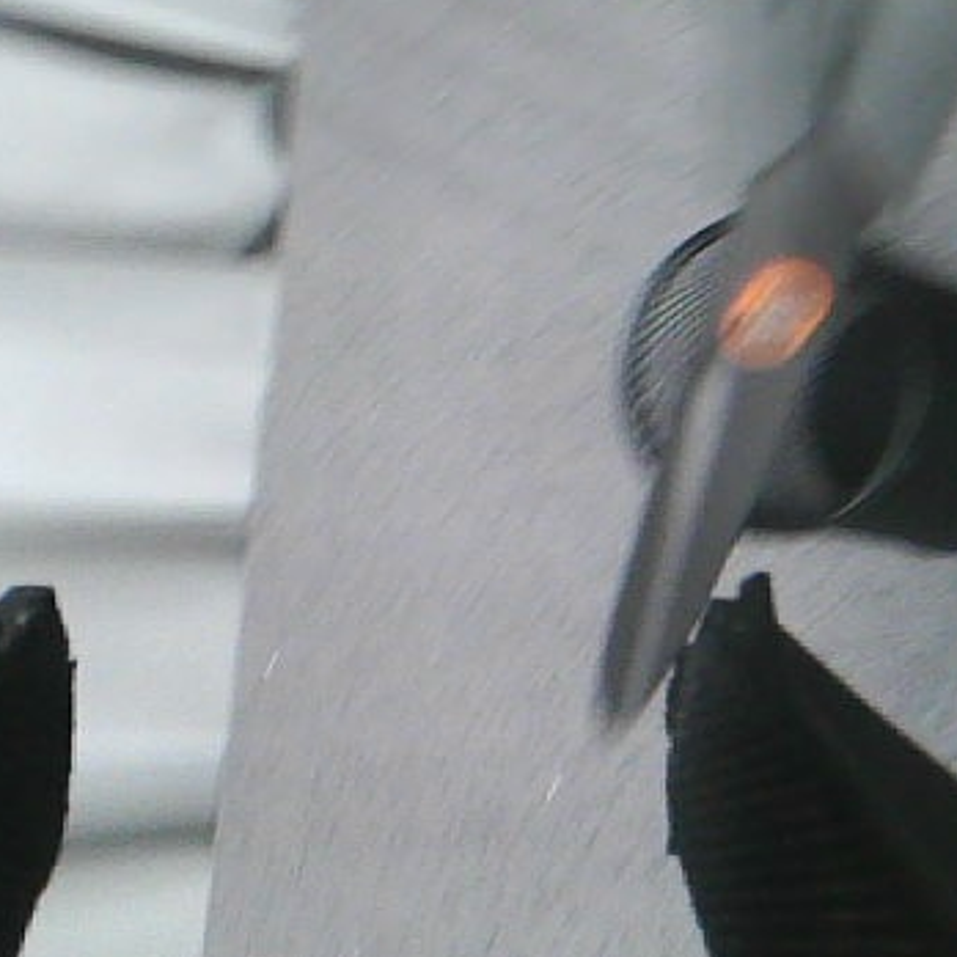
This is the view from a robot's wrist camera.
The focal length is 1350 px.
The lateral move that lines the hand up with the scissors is 0.07 m to the right.
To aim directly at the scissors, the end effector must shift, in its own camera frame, up.
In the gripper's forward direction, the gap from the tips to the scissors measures 0.10 m.
